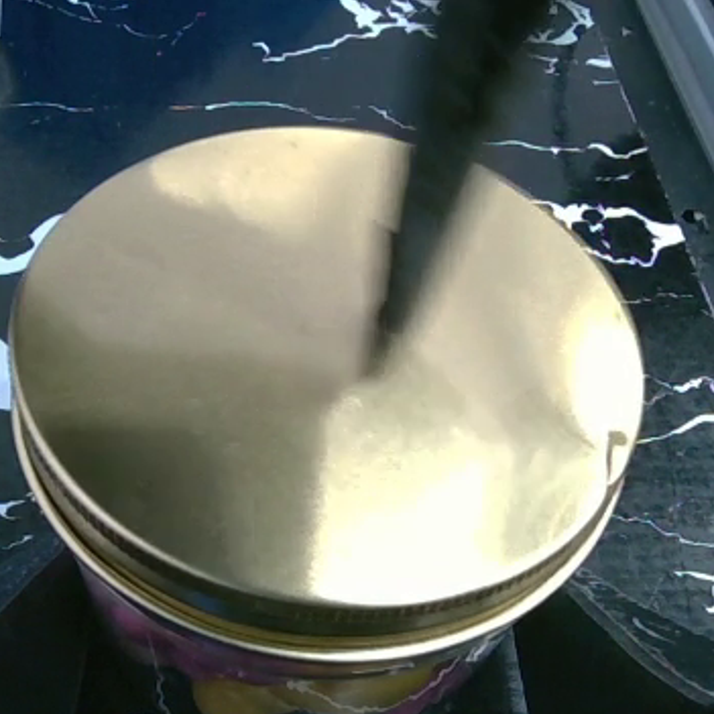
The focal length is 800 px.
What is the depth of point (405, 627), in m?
0.086
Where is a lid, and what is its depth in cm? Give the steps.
Pixel: (212, 438)
Endpoints: (15, 380), (641, 380)
Size in pixels = 641 − 15 = 626 px
Actual size ≈ 7.7 cm
Depth = focal length × actual size ÷ size in pixels = 800 × 7.7 ÷ 626 = 9.8 cm
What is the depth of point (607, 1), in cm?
30.6
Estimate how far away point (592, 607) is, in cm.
10.5
